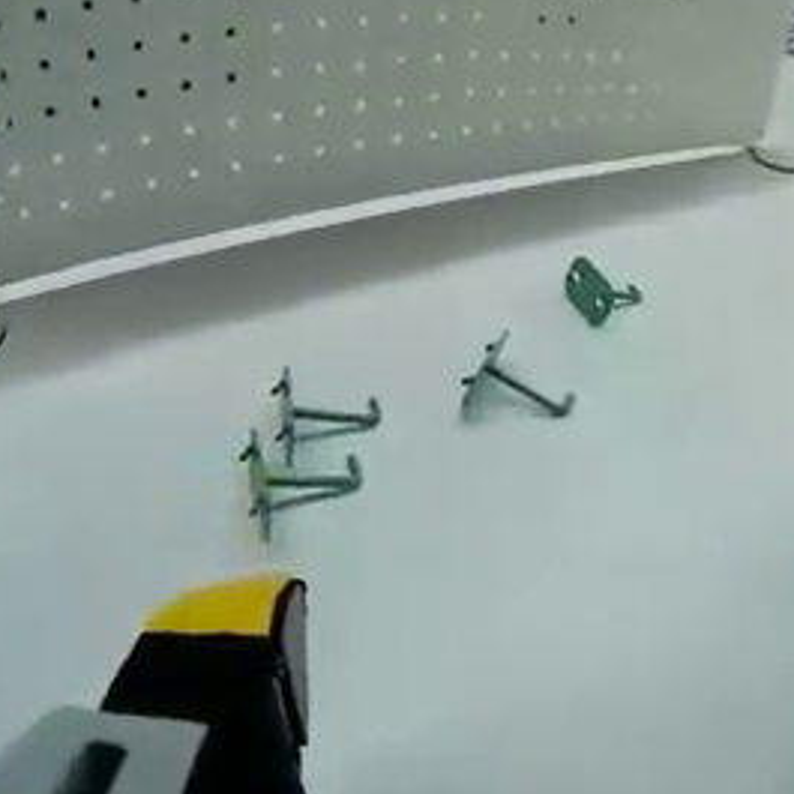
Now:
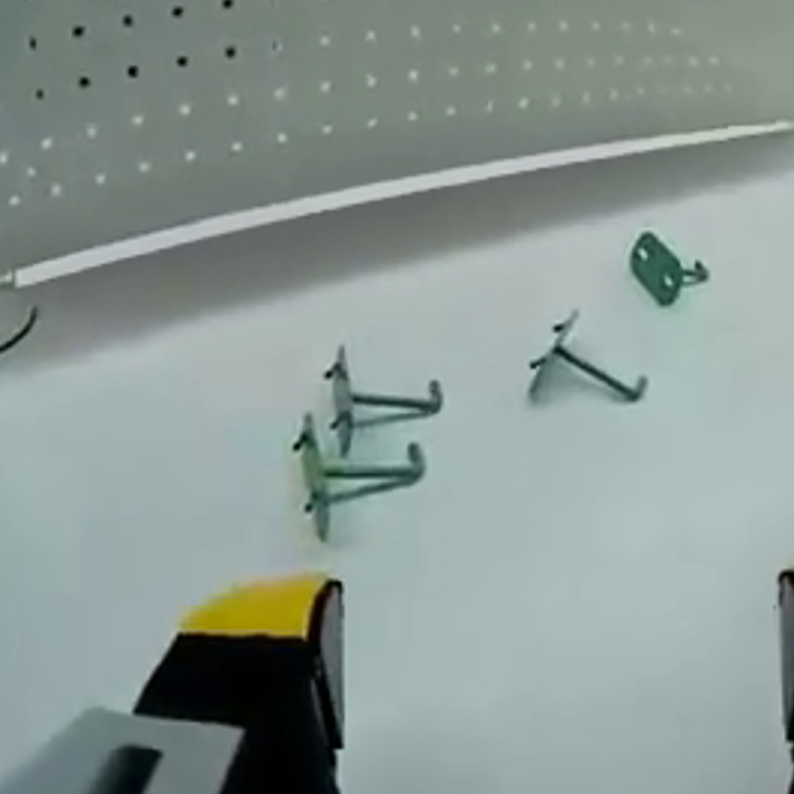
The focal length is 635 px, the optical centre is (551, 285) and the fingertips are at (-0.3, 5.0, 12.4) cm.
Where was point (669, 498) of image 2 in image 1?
[596, 509]
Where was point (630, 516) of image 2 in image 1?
[557, 526]
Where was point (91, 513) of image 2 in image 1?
[55, 523]
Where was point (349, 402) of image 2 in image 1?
[291, 417]
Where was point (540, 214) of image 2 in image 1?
[481, 238]
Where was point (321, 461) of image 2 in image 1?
[265, 471]
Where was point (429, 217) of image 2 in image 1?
[376, 242]
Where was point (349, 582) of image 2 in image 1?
[310, 581]
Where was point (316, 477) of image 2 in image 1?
[260, 486]
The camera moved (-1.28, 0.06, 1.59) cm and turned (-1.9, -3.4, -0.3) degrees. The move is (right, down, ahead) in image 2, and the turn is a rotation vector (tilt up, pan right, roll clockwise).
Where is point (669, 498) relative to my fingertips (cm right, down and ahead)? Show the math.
In image 1: (596, 509)
Lens distortion: too large to triangulate
Estimated depth ≈ 21.4 cm
Right of the camera ≈ 4.2 cm
Down from the camera ≈ 7.6 cm
From the fingertips = (right, down, depth) - fingertips = (4.2, 7.6, 21.4) - (-0.3, 5.0, 12.4) = (4.5, 2.6, 9.0) cm
Is that point where the fingertips would close? no
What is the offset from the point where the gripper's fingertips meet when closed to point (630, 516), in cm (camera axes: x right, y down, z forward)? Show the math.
In image 1: (557, 526)
Lens distortion: too large to triangulate
Estimated depth ≈ 20.6 cm
Right of the camera ≈ 2.7 cm
Down from the camera ≈ 7.9 cm
From the fingertips = (right, down, depth) - fingertips = (2.7, 7.9, 20.6) - (-0.3, 5.0, 12.4) = (3.0, 2.9, 8.2) cm
Is that point where the fingertips would close? no
